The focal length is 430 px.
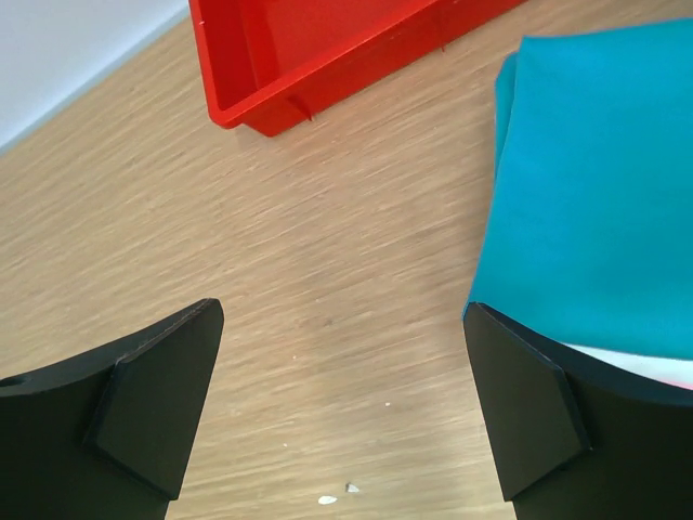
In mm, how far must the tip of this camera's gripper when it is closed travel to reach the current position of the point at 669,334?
151

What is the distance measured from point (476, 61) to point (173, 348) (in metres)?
0.377

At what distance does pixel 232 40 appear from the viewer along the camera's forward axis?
46.7cm

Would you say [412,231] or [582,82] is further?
[412,231]

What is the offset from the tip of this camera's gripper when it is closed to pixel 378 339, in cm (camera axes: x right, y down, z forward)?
(3.0, 5.3, 22.9)

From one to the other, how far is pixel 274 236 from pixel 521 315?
0.292m

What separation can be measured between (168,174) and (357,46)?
30.2cm

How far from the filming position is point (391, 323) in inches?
14.81

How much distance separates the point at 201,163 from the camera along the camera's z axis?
0.507 metres

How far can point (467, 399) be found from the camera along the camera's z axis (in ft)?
1.112

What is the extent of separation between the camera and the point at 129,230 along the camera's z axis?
54.3 cm

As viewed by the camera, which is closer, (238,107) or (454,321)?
(454,321)

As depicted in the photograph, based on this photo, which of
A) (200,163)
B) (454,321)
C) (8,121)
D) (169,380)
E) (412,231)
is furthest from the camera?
(8,121)

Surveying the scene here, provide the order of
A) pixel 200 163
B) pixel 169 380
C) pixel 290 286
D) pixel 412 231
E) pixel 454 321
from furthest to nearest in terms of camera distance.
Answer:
pixel 200 163 → pixel 290 286 → pixel 412 231 → pixel 454 321 → pixel 169 380

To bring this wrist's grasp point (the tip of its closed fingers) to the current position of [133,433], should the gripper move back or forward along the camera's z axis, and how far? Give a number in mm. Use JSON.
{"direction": "back", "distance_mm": 60}

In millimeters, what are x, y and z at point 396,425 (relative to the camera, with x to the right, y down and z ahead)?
(41, 141, 360)

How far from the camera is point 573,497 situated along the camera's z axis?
0.081m

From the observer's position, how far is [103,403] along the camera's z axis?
7.9 centimetres

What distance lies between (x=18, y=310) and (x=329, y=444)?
53.3 centimetres

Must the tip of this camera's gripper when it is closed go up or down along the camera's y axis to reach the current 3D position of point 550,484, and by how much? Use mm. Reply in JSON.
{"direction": "down", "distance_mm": 29}

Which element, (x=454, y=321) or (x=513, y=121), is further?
(x=454, y=321)

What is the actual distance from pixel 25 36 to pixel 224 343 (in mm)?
505

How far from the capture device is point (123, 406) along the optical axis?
8.5 cm

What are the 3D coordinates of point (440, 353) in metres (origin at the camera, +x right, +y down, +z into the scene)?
(0.077, 0.079, 0.354)

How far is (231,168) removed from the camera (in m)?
0.486

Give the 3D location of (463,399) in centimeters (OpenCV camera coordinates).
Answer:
(9.3, 11.2, 34.0)
